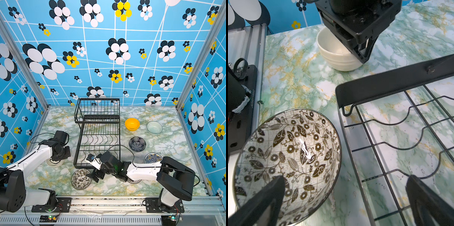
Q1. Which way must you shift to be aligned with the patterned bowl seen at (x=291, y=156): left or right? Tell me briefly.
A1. Hmm, left.

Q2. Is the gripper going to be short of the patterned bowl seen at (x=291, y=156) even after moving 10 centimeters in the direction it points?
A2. No.

